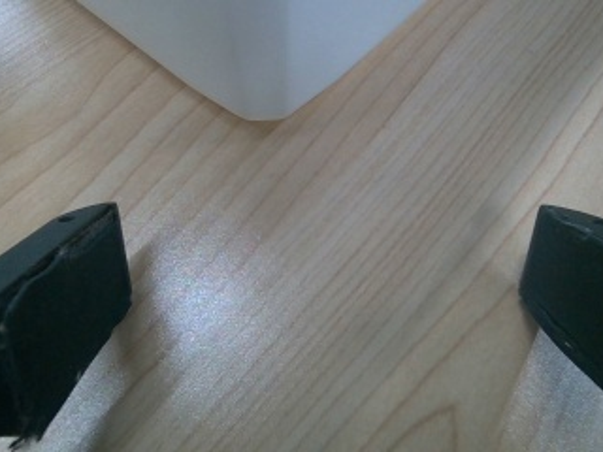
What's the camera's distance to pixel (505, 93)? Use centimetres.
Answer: Maybe 12.2 centimetres.
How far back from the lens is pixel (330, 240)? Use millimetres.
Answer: Estimated at 103 millimetres.
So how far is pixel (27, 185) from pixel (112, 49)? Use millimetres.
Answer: That's roughly 50 millimetres.
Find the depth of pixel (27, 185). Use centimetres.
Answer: Somewhere near 10.7 centimetres.
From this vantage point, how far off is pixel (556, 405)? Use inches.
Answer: The camera is 3.5 inches from pixel (556, 405).
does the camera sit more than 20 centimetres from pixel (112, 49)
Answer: no
